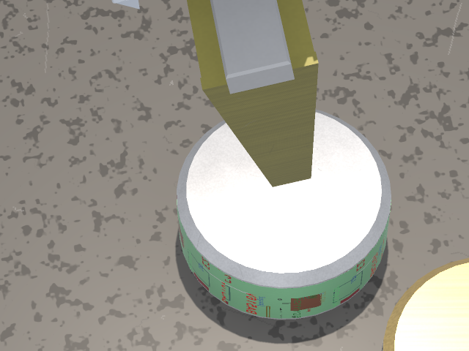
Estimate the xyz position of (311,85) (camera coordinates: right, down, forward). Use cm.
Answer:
(1.5, -1.8, 31.5)

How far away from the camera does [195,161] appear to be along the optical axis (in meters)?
0.634

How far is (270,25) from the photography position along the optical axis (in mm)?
301

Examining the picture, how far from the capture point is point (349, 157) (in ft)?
2.080

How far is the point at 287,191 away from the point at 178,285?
6.1cm

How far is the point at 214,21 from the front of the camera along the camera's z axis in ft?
1.020

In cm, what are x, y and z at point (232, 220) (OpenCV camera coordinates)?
(-0.1, 1.8, 61.9)

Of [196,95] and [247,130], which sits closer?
[247,130]

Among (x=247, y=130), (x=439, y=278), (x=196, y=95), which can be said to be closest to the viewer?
(x=247, y=130)

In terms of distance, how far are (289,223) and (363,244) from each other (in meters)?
0.030

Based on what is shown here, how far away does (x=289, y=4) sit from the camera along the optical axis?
1.018 ft

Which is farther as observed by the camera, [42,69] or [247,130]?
[42,69]

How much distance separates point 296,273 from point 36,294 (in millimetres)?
110

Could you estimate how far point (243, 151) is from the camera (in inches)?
25.06

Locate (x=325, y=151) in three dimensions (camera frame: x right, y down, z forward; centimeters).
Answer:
(3.6, -1.0, 63.6)

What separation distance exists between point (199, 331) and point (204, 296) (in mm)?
16

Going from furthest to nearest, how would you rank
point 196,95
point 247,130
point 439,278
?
point 196,95
point 439,278
point 247,130

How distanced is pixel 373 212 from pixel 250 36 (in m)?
0.327

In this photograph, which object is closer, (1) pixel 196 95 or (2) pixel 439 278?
(2) pixel 439 278

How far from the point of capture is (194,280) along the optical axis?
25.40 inches

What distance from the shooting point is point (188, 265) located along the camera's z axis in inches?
25.29

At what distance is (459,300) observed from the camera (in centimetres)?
59.9

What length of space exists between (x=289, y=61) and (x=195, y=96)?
39.9 cm
